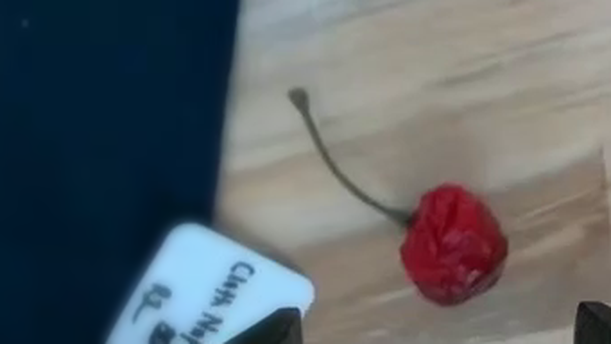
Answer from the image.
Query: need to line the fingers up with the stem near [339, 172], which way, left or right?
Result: left
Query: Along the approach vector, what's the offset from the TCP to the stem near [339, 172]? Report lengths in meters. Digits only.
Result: 0.022
